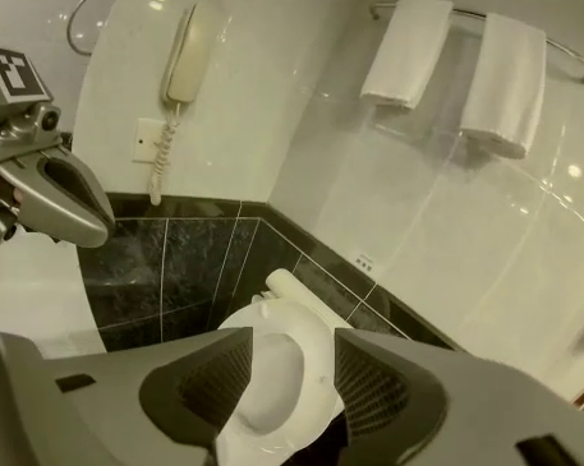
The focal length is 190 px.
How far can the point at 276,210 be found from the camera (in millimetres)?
680

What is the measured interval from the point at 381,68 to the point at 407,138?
17.7cm

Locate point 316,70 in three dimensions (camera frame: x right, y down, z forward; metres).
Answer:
(0.077, -0.527, 0.513)

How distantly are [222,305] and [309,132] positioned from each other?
2.745 feet

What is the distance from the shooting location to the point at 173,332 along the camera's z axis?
708 millimetres

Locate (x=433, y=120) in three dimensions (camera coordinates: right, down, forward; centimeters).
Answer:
(33.4, -26.8, 35.4)

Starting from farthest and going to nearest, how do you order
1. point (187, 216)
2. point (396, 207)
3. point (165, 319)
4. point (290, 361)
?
point (165, 319), point (187, 216), point (396, 207), point (290, 361)

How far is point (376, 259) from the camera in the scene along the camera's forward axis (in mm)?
469

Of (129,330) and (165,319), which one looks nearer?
(129,330)

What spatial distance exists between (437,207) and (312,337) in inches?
15.74

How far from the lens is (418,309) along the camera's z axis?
1.316ft

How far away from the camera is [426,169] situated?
380mm

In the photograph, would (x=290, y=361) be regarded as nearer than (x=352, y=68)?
Yes

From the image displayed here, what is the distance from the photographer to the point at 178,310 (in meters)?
0.669

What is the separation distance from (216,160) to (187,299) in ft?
1.753

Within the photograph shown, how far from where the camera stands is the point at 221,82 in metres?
0.370

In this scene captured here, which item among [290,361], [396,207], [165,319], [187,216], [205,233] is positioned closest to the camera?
[290,361]

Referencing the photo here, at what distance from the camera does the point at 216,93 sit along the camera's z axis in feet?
1.246

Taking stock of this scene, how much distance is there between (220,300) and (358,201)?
728mm

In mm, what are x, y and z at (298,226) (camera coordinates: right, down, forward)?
(21, -21, 621)

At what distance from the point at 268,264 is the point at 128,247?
1.518ft

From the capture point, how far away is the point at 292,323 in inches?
15.71
